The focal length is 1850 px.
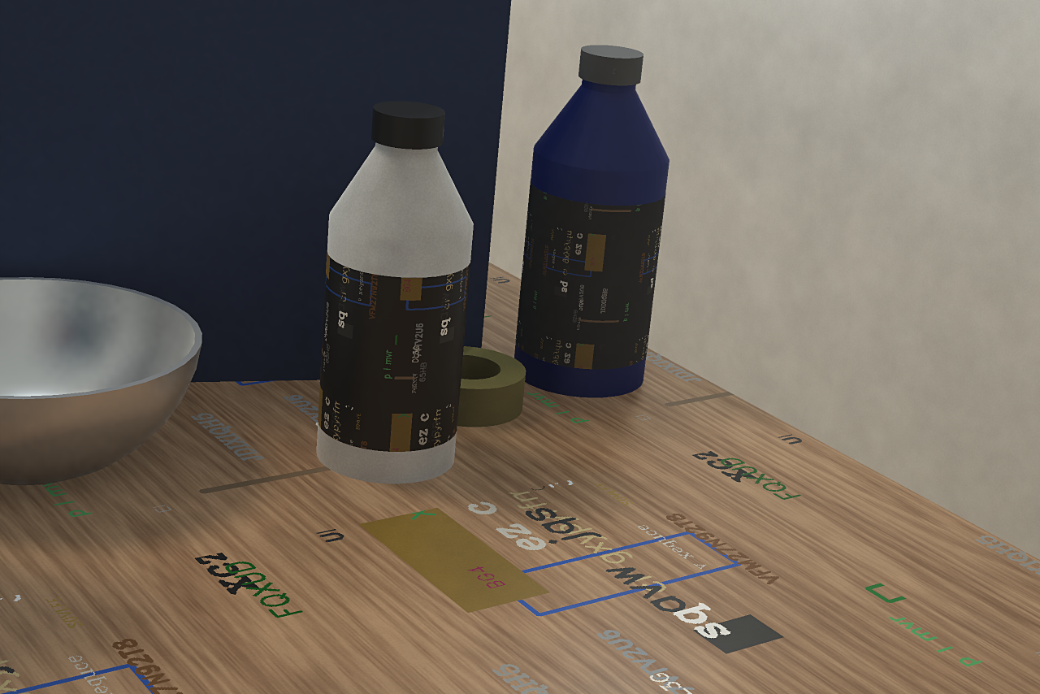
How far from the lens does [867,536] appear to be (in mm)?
784

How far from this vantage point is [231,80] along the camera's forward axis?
833 mm

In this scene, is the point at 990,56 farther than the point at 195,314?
Yes

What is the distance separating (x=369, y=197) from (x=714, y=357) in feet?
1.919

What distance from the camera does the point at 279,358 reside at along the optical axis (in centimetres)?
88.7

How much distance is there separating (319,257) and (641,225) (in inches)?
6.05

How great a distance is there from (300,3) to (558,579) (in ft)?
0.951

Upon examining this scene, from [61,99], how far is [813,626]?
1.304 ft

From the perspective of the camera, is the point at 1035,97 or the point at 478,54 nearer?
the point at 478,54

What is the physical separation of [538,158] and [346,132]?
9.4 cm

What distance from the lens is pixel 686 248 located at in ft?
4.318

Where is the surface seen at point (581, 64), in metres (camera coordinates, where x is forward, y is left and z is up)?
(0.878, -0.029, 0.134)

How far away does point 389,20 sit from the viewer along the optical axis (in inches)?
33.17

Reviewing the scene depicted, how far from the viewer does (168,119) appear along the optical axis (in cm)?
83.2

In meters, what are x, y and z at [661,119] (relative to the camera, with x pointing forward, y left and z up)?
(1.320, -0.101, 0.162)

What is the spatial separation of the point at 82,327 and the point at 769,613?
1.108ft

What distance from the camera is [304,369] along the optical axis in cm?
89.3

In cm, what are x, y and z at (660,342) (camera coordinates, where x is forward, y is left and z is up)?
(135.5, -10.3, 0.3)

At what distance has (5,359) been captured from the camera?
828mm

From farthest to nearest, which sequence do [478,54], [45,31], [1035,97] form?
1. [1035,97]
2. [478,54]
3. [45,31]

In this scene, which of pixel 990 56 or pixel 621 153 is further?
pixel 990 56

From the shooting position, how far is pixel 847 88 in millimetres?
1165

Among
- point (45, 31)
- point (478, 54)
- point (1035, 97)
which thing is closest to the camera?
point (45, 31)
